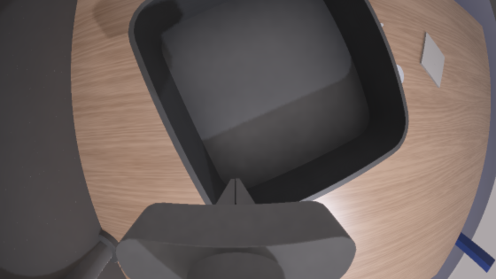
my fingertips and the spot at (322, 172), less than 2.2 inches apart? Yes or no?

no

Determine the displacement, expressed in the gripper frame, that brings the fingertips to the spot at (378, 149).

7.6 inches right; 0.7 inches up; 2.1 inches forward

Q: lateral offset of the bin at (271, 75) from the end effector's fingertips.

2.0 inches right

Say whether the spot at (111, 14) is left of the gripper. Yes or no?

yes

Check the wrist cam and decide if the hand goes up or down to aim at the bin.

up

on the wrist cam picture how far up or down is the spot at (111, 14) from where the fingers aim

9.3 inches up

